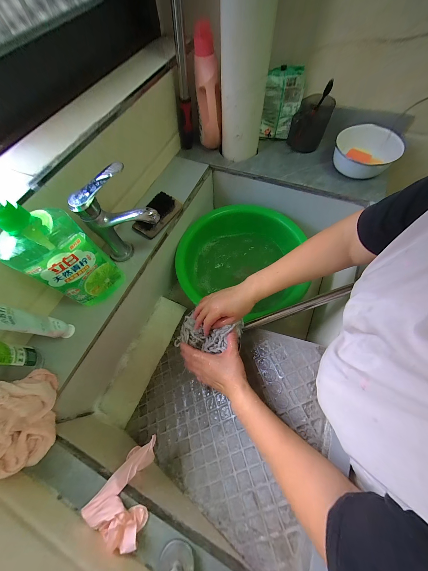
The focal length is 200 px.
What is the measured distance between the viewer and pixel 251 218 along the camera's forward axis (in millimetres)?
629

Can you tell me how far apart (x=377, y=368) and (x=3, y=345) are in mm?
511

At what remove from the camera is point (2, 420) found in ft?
0.967

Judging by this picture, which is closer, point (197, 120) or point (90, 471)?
point (90, 471)

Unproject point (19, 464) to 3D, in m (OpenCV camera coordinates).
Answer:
(-0.285, 0.262, 0.289)

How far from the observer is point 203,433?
1.319 feet

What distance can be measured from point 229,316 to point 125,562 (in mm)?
360

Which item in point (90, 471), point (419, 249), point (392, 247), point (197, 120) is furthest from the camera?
point (197, 120)

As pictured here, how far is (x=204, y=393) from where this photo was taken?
440mm

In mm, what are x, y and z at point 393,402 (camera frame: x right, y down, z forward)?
(155, 101, 171)

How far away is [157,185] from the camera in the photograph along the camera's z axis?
0.685m

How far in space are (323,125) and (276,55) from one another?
7.81 inches

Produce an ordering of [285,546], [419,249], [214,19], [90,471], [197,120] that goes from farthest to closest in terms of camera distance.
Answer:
[197,120]
[214,19]
[90,471]
[285,546]
[419,249]

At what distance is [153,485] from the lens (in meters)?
0.347

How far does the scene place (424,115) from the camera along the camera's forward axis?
493mm

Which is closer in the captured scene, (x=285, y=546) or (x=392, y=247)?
(x=392, y=247)

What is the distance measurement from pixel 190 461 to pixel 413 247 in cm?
49.7

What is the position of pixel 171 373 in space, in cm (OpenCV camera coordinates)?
(-10.9, 22.6, 50.9)

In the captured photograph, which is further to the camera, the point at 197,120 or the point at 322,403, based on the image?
the point at 197,120

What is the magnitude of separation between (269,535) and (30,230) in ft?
1.801

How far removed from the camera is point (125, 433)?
1.554 ft

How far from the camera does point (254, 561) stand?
281mm

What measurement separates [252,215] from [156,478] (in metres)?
0.673
